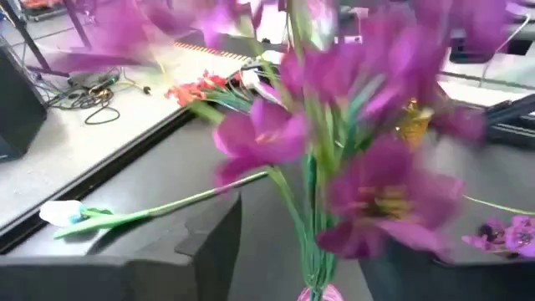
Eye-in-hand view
What distance lies between the leaf at 106,221 and the tips of the gripper?
A. 55.6 centimetres B. 144.0 centimetres C. 34.5 centimetres D. 89.5 centimetres
Answer: C
